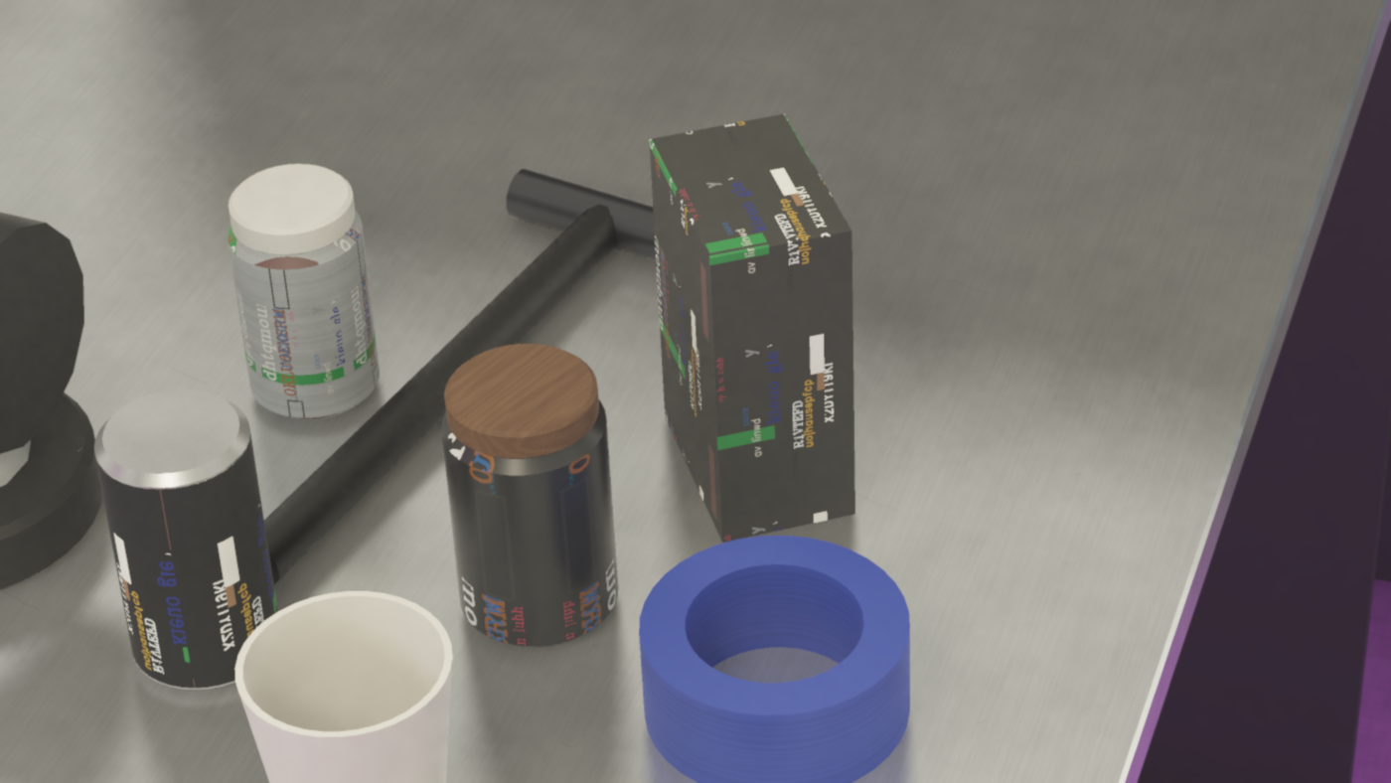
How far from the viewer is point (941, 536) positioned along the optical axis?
1.53 meters

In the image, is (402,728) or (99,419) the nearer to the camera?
(402,728)

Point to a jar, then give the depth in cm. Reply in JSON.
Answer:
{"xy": [303, 291], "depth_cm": 156.4}

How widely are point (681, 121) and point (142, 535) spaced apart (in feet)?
1.67

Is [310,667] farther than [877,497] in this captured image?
No

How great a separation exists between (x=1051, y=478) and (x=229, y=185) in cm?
49.6

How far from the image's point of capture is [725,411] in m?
1.49

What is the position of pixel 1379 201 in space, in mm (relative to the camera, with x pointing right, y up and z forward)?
(446, 124, 2174)

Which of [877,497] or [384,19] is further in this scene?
[384,19]

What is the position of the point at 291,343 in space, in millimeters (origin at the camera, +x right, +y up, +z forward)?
(-192, 23, 1582)

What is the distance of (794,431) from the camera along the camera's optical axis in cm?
150.4

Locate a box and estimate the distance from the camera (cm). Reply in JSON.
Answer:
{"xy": [755, 325], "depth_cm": 146.2}

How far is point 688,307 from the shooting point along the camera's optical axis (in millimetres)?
1500

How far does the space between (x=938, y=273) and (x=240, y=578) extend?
43.4cm

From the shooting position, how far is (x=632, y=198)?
175.9 centimetres

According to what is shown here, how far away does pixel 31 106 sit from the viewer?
1854 millimetres

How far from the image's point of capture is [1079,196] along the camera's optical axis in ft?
5.72

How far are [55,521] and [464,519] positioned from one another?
20.8 centimetres

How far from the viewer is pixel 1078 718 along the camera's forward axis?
1429mm
